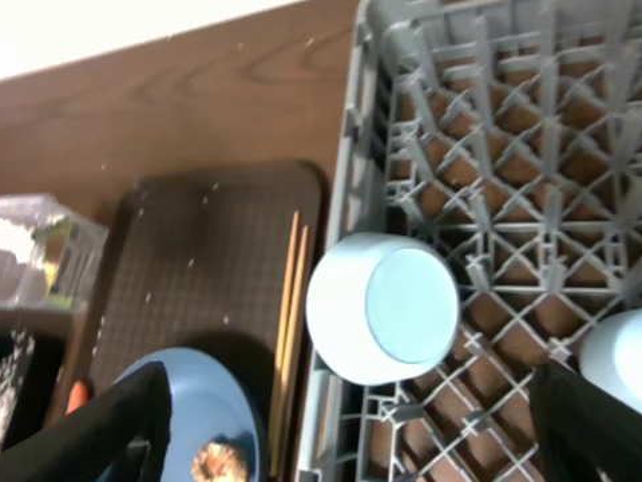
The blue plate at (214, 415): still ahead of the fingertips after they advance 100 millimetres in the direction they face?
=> Yes.
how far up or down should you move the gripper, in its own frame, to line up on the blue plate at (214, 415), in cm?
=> Move 26.7 centimetres down.
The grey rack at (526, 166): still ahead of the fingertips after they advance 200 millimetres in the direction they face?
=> Yes.
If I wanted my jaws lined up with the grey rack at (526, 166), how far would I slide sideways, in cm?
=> It comes to 15.4 centimetres to the right.
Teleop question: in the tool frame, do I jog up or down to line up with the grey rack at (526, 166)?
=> Go down.
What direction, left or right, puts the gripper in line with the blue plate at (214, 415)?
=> Left, that's it.
